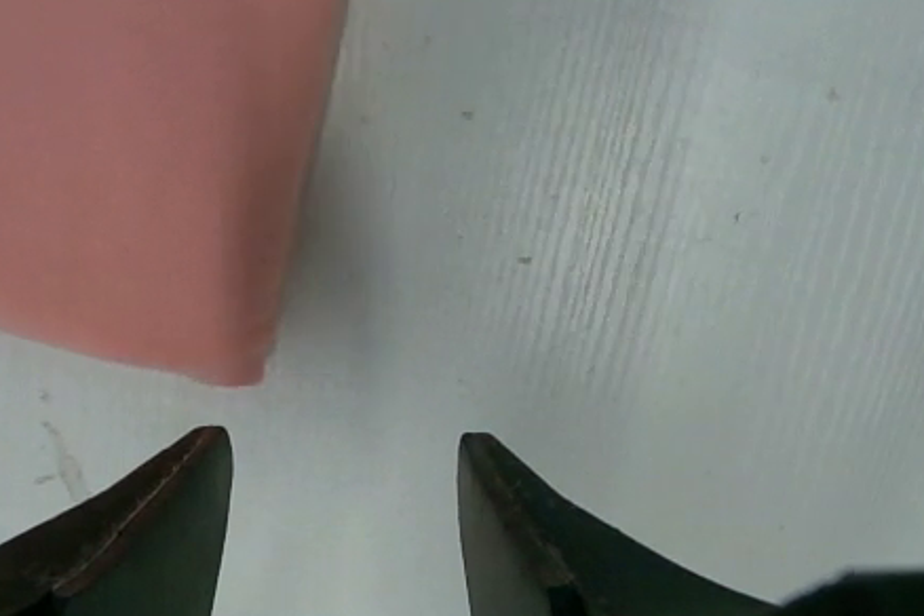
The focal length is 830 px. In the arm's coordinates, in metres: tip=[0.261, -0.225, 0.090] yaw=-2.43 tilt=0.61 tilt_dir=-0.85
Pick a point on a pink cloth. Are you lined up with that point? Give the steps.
Pink cloth: at (17, 66)
Spot straight below the gripper: (355, 344)
Gap right in the image ≈ -0.075 m
Gap up in the image ≈ 0.070 m
Image right, in the arm's axes = (cos(yaw), sin(yaw)) = (cos(-2.43), sin(-2.43)) = (-0.757, -0.653)
Image up, in the arm's axes = (-sin(yaw), cos(yaw)) = (0.653, -0.757)
Move = gap right · image right + gap up · image up = -0.075 · (-0.757, -0.653) + 0.070 · (0.653, -0.757) = (0.102, -0.004) m
Goal = tip + move = (0.261, -0.225) + (0.102, -0.004) = (0.363, -0.229) m
Distance to move = √(0.102² + (-0.004)²) = 0.102 m
Lined up (within 0.02 m)? 0.102 ≥ 0.02, so no
